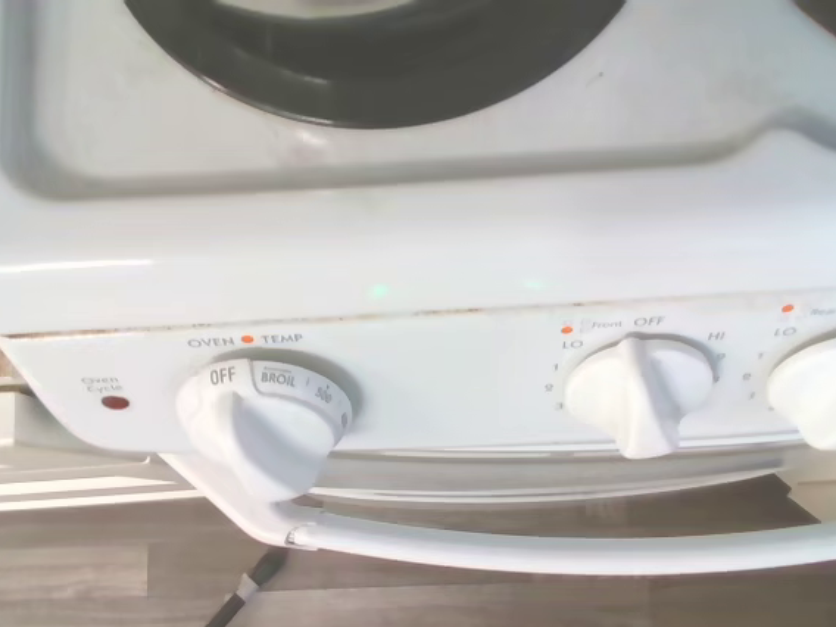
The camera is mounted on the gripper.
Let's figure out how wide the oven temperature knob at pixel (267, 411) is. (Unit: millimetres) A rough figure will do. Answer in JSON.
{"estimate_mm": 54}
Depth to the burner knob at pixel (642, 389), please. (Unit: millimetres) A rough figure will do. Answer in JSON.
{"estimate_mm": 286}
